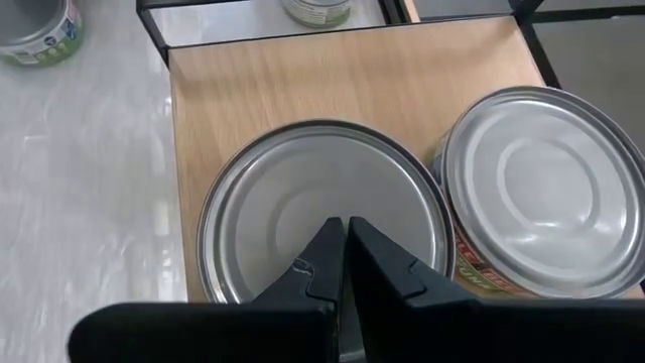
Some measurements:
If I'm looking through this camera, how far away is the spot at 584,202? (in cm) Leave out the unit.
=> 13.0
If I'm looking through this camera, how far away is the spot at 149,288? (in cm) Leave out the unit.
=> 26.0
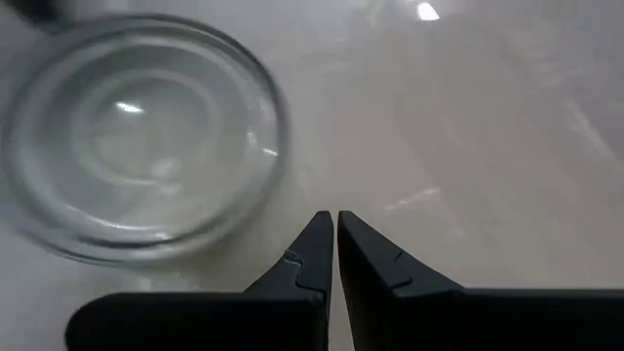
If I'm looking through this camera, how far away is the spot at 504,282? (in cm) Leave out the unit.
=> 14.1
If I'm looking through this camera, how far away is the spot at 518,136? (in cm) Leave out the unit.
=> 17.6
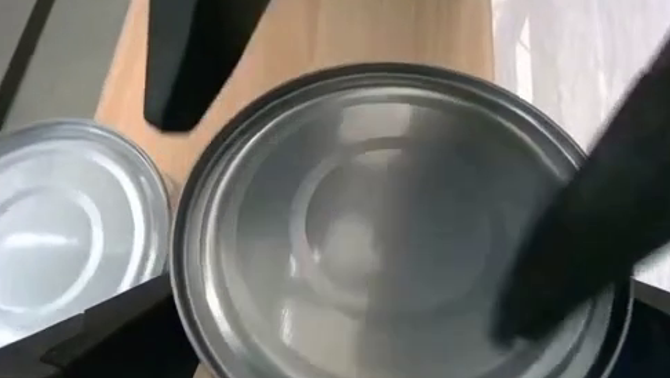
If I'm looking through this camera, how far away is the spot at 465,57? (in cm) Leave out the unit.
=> 22.1
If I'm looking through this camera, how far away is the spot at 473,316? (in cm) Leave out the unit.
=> 7.9
